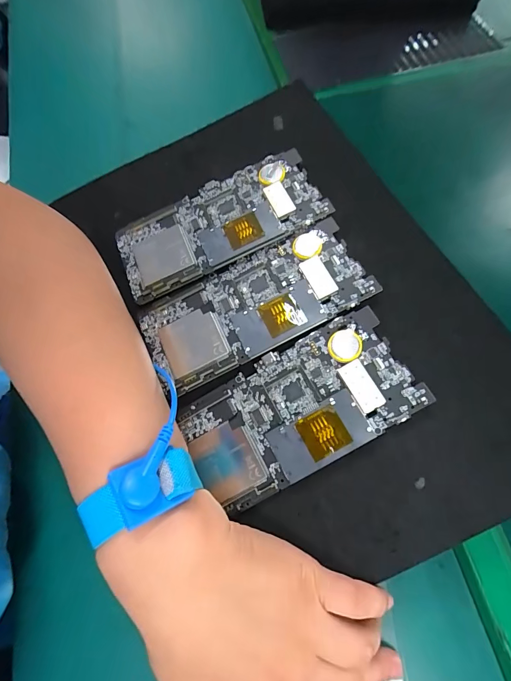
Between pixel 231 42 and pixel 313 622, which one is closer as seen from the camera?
pixel 313 622

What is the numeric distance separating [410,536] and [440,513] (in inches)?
0.82

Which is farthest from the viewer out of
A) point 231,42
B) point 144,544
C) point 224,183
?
point 231,42

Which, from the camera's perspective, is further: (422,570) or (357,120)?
(357,120)

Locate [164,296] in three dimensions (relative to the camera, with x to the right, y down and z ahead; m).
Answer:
(-0.065, -0.031, 0.248)

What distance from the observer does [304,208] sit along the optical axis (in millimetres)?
248

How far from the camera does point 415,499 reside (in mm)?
194

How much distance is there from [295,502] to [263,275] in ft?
0.485

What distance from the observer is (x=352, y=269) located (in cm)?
22.9

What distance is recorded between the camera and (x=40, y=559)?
0.241 meters

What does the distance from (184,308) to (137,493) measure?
0.131m

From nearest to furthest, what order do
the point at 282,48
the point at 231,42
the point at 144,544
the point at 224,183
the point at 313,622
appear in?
the point at 144,544 → the point at 313,622 → the point at 224,183 → the point at 282,48 → the point at 231,42

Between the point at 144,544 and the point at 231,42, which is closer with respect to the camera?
the point at 144,544

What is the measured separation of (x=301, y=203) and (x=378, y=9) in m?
0.263

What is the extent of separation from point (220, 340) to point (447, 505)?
163 mm

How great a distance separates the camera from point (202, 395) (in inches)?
8.98

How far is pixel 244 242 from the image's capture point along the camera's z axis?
24.5 centimetres

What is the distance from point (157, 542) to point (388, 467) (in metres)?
0.130

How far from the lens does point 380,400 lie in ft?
0.663

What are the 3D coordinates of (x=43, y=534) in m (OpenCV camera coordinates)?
(-0.149, 0.137, 0.243)

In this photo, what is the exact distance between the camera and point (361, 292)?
223mm

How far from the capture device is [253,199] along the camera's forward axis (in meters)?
0.257

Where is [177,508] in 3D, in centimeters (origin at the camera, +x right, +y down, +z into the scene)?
(-3.6, 7.8, 16.0)
